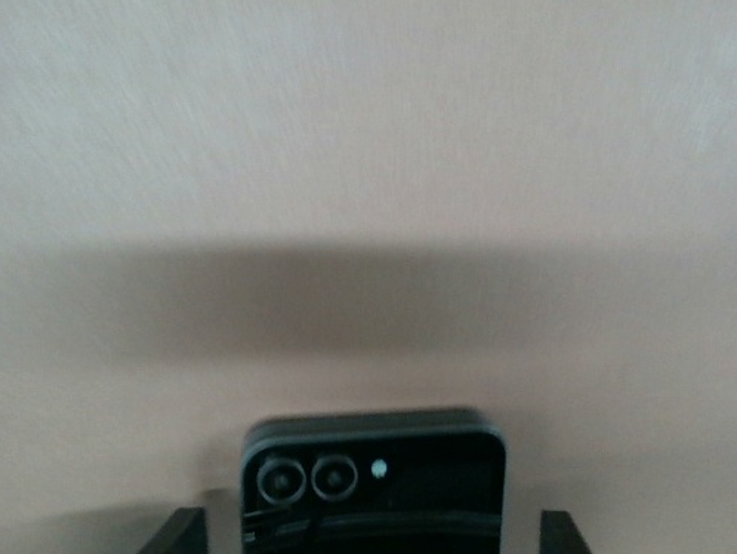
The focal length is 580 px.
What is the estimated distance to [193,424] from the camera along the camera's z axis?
156mm

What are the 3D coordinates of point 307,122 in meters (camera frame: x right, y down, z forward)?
(-0.015, -0.039, 0.147)

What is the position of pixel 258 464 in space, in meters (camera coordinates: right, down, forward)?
(-0.027, 0.047, 0.143)

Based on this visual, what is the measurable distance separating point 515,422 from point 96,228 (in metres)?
0.127

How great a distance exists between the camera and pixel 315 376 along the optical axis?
0.159 m

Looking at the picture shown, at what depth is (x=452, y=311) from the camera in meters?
0.160

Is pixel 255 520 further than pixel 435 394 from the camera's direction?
No

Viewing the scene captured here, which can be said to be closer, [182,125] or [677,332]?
[182,125]

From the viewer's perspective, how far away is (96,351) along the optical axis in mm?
149

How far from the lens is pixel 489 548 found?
0.156m

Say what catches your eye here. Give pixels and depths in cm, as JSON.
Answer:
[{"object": "small squarish black phone", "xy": [373, 553], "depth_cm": 15.0}]

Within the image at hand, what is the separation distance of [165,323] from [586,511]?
0.143 metres

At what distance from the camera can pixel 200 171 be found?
146 millimetres

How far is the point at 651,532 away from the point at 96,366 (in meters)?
0.183

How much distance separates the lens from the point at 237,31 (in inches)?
5.59

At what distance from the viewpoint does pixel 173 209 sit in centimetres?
14.7

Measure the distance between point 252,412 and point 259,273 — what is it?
39 millimetres
